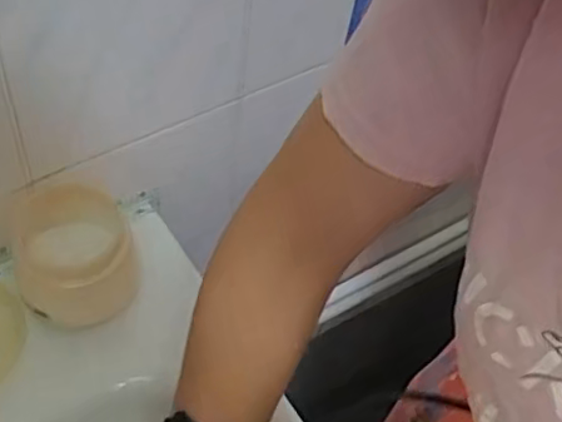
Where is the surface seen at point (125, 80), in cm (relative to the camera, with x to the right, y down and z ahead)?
(-12.0, -10.1, 53.6)

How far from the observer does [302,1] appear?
22.69 inches

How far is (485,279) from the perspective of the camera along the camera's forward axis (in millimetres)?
275

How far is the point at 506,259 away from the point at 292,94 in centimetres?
42.1

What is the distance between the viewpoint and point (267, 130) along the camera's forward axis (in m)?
0.676

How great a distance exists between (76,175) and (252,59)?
172 millimetres

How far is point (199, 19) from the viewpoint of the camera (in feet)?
1.756

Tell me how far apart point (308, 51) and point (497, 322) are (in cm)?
40.1

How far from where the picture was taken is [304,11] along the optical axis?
58.9 cm

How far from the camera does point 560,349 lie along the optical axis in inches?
10.05

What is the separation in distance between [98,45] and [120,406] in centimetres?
26.9

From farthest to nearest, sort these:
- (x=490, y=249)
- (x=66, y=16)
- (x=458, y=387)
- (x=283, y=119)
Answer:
(x=283, y=119)
(x=458, y=387)
(x=66, y=16)
(x=490, y=249)

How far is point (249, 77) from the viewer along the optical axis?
60.5 centimetres

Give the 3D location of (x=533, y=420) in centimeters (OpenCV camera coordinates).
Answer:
(9.3, 7.9, 27.9)

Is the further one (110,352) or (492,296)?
(110,352)

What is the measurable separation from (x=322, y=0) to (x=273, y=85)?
0.083 m

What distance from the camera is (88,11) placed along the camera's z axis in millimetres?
447

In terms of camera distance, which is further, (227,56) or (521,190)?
(227,56)

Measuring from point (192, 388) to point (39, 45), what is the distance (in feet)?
0.808

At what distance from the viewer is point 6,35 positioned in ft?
1.420

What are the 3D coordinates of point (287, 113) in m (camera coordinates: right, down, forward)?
(0.004, -0.092, 0.676)

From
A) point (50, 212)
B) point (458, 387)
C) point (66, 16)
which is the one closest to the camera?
point (66, 16)
